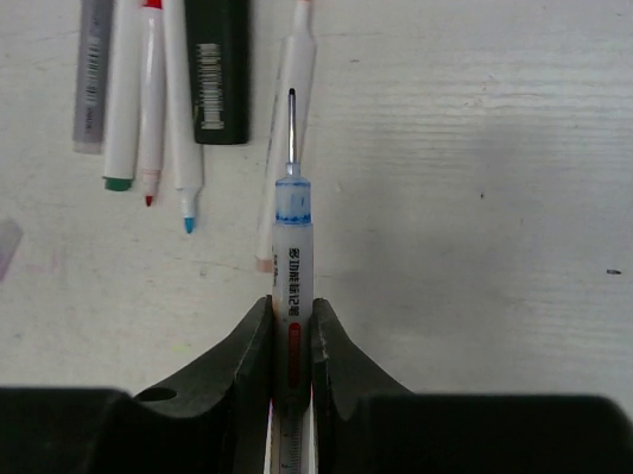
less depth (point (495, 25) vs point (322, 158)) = point (495, 25)
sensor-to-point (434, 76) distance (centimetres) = 17.0
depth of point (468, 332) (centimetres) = 18.0
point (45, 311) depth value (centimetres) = 25.6
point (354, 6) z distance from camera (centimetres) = 17.5
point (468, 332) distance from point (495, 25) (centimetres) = 11.1
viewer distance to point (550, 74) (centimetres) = 15.7
